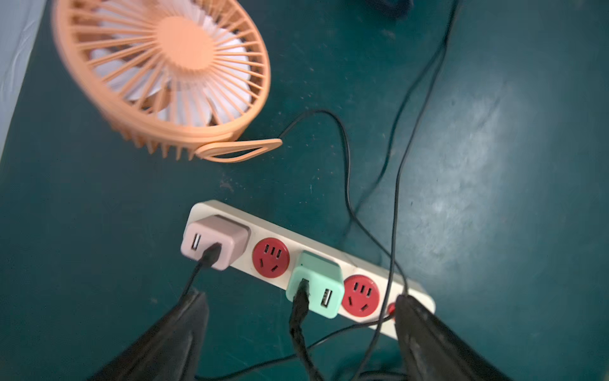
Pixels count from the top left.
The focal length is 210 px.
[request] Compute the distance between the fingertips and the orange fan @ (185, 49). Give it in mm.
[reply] About 167 mm.
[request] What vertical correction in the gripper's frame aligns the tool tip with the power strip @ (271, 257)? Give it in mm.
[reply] Go 62 mm down.
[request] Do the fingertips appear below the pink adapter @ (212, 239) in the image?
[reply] Yes.
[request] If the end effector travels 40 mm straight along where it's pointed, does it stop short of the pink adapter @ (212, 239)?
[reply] Yes.
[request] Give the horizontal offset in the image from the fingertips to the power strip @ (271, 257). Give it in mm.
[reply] About 29 mm left.
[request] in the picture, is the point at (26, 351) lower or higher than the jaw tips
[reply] In the picture, the point at (26, 351) appears lower than the jaw tips.
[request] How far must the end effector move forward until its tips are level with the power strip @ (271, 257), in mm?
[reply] Still 90 mm.
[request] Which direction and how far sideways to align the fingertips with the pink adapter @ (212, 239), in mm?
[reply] I'd say 68 mm left.
